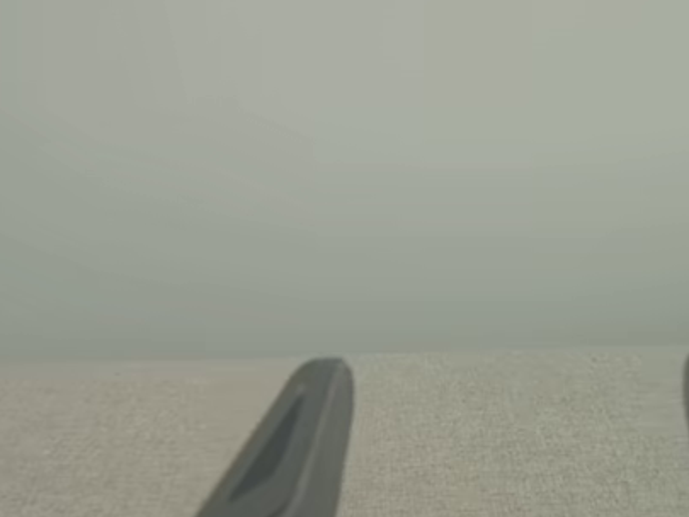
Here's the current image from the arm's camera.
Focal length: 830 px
The distance between the lens and the surface at (410, 204) is sixty-six centimetres.
The distance between the lens and the surface at (169, 264) is sixty-eight centimetres.
The distance between the lens and the surface at (267, 58) is sixty-one centimetres.
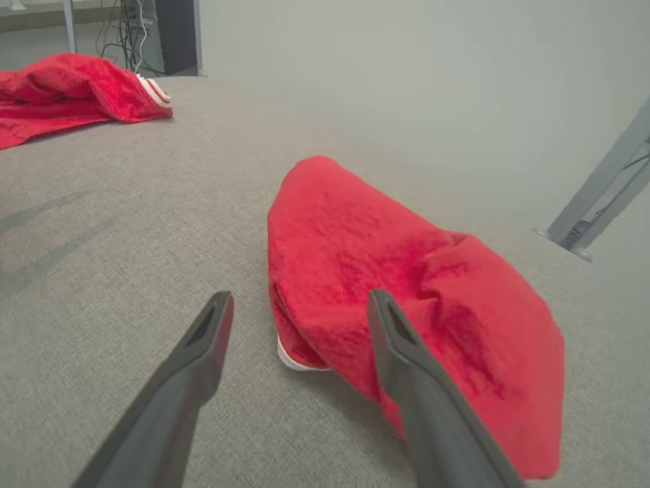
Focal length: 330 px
The distance between the lens and the surface at (267, 455) is sixteen centimetres.
The distance between the lens and the surface at (534, 425) is twelve centimetres.
The distance between the lens and the garment at (404, 285) is fifteen centimetres.
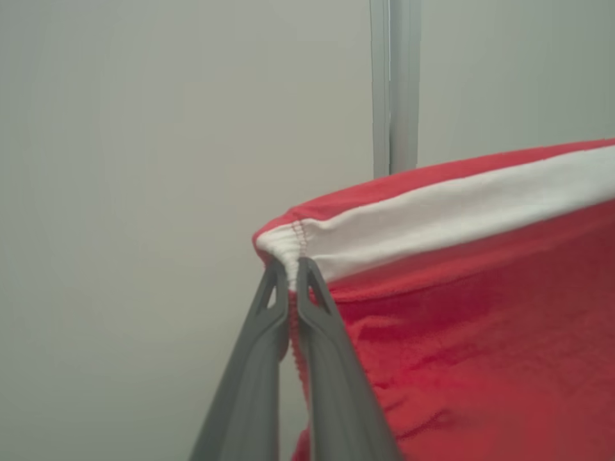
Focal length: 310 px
The distance between the lens and the surface at (410, 134) is fifty centimetres.
The distance between the lens and the surface at (496, 76) is fifty-two centimetres.
The distance between the lens and the surface at (140, 116) is thirty-four centimetres.
